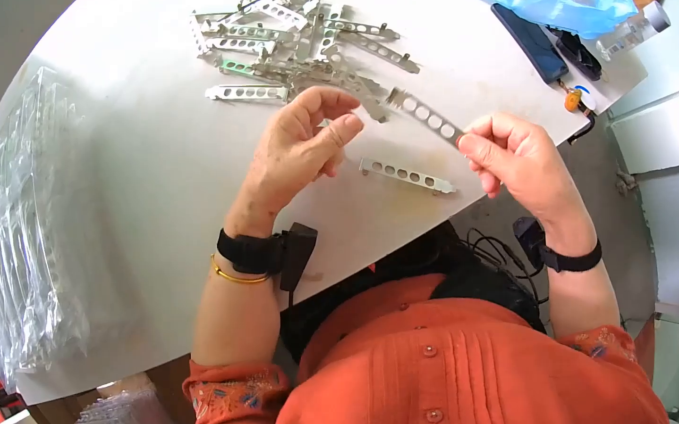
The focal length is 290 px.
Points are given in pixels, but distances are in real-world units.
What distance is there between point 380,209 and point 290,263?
0.12m

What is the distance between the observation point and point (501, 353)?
0.19 metres

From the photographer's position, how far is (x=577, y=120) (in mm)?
334

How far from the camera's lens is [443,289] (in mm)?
401

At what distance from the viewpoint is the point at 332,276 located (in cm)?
33.4

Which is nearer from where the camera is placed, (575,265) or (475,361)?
(475,361)

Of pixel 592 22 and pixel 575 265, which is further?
pixel 592 22

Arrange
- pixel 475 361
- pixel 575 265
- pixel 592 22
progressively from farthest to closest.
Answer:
pixel 592 22 → pixel 575 265 → pixel 475 361

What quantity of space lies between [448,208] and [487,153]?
0.11 m

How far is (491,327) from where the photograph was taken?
9.04 inches

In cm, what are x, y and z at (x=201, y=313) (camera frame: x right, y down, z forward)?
(-14.6, 10.7, 26.6)

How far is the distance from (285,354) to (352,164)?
0.38m

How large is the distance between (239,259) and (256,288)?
3.5 centimetres

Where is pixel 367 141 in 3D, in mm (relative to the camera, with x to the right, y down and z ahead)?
(33, -84, 337)

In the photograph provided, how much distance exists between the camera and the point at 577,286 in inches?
8.85

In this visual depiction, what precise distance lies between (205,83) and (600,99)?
65.9 centimetres

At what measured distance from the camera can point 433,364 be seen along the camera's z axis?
207mm

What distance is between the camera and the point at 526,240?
286 mm

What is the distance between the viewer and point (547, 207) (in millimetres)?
209

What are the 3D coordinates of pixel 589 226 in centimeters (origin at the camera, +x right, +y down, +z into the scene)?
(23.6, 1.9, 20.0)

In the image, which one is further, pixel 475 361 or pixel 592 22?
pixel 592 22

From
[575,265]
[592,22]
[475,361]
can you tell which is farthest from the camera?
[592,22]

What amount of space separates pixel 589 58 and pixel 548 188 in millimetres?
379
